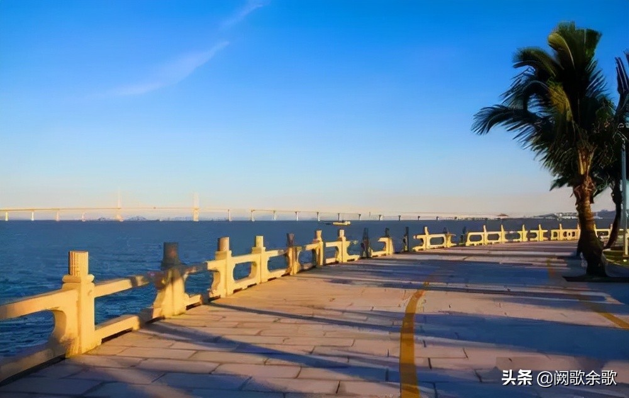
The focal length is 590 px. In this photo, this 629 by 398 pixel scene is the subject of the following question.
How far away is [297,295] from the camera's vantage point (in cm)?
1405

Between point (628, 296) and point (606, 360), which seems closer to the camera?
point (606, 360)

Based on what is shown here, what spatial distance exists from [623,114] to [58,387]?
51.8 ft

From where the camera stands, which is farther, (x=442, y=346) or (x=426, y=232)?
(x=426, y=232)

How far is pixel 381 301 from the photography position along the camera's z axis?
12898 millimetres

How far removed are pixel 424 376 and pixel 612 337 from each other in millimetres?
3783

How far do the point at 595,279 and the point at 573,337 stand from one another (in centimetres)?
902

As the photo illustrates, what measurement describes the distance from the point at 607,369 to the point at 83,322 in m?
6.49

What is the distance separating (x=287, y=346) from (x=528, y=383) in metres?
3.33

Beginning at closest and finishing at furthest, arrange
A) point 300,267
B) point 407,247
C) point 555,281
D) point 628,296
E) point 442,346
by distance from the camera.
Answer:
point 442,346
point 628,296
point 555,281
point 300,267
point 407,247

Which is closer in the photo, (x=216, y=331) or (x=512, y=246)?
(x=216, y=331)

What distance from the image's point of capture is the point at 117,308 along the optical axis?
79.7ft

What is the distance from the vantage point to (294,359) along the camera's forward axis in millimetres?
7449

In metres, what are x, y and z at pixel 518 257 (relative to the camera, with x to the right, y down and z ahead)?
(10.11, 2.88, 29.03)

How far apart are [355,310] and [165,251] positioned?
3.89m

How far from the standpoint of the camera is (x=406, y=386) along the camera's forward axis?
20.2 feet

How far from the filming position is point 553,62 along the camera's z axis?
53.8ft

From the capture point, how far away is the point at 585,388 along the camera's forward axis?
6.03m

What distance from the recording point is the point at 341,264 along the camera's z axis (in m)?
24.3

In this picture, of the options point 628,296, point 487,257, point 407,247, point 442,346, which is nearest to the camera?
point 442,346

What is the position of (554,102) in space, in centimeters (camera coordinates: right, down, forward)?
(643, -257, 1570)

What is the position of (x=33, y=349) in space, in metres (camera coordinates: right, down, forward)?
(-3.35, 1.79, 7.00)

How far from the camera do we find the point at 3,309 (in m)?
6.29
